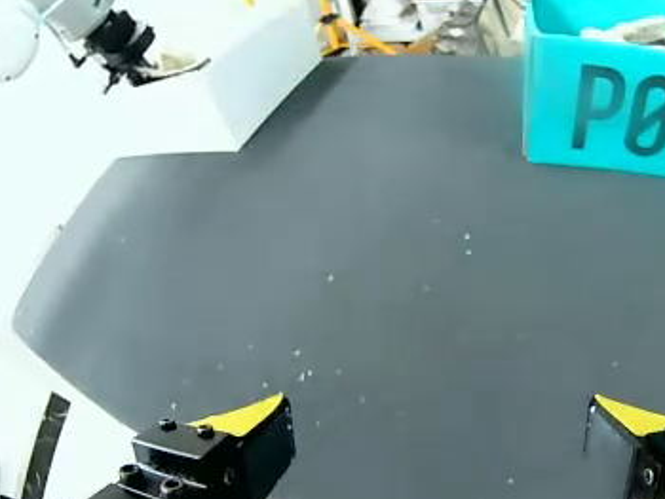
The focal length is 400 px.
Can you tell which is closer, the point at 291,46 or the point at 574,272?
the point at 574,272

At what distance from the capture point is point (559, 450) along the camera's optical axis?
21.9 centimetres

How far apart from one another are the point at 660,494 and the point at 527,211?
0.343m

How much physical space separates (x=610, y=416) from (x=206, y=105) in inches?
22.73

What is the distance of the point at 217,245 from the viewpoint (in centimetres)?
46.2

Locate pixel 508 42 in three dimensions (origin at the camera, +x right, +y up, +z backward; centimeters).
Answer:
(73.7, 96.4, -152.9)

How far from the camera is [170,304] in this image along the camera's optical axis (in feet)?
1.409

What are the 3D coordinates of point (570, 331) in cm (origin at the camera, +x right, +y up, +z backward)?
(18.4, -6.5, -27.0)

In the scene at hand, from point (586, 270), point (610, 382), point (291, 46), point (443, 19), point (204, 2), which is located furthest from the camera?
point (443, 19)

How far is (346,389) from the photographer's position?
0.304 m

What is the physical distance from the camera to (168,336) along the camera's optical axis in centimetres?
40.1

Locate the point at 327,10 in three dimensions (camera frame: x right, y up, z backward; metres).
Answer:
(-0.109, 1.346, -2.007)

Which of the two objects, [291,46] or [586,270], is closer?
[586,270]

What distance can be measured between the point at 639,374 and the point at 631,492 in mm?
232

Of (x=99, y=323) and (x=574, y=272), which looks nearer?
(x=574, y=272)

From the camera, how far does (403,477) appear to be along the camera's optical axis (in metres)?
0.249

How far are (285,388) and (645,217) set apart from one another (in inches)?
14.83

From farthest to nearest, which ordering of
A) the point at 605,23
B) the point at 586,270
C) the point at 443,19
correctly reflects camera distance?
the point at 443,19 > the point at 605,23 > the point at 586,270

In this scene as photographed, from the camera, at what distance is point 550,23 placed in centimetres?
48.1

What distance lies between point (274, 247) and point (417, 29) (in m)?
2.330

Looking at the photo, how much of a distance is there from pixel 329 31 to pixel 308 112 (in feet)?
6.179

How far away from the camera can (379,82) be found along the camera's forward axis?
60.6 cm

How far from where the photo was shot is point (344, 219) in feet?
1.391
